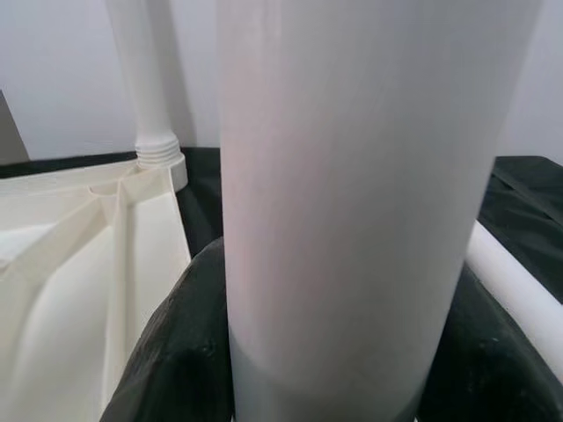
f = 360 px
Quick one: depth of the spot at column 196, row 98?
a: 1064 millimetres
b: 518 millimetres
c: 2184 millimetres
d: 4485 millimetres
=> b
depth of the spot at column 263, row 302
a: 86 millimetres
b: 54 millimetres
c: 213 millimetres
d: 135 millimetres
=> b
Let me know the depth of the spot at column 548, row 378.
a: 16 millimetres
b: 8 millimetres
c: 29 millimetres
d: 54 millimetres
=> d
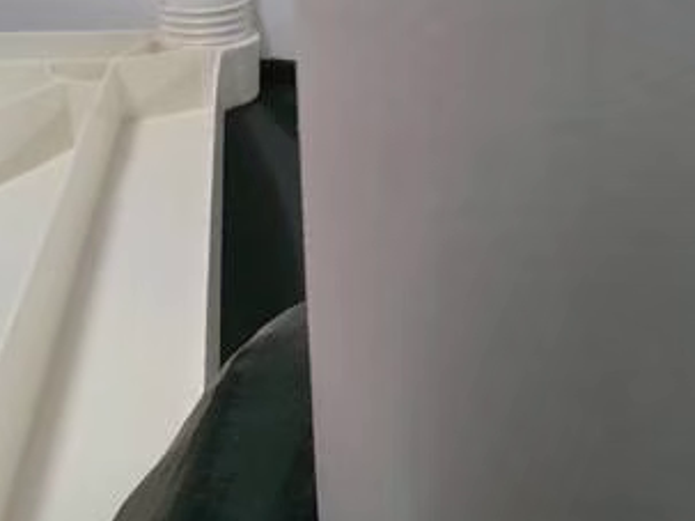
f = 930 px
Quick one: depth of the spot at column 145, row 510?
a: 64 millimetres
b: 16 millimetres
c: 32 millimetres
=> a
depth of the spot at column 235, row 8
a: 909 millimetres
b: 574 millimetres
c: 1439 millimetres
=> b
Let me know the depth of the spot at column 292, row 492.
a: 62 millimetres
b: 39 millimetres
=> a
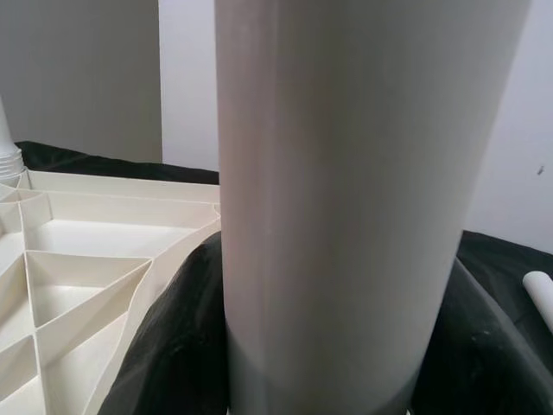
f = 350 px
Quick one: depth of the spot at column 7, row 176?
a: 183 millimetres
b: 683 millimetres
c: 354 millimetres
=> c
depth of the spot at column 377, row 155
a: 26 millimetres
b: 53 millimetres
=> b
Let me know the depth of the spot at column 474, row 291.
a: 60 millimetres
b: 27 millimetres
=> a
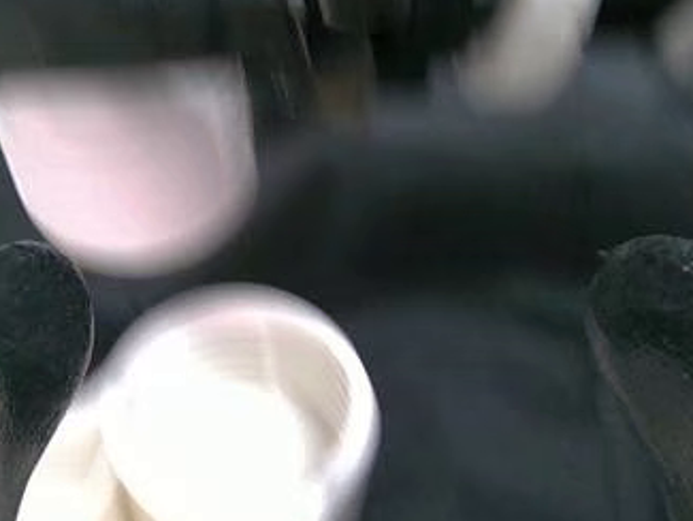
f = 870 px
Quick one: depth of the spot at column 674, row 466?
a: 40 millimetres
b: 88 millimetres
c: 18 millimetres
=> b
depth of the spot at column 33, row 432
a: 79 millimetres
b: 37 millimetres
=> a
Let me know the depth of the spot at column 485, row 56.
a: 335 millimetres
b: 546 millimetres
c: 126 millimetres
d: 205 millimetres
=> c
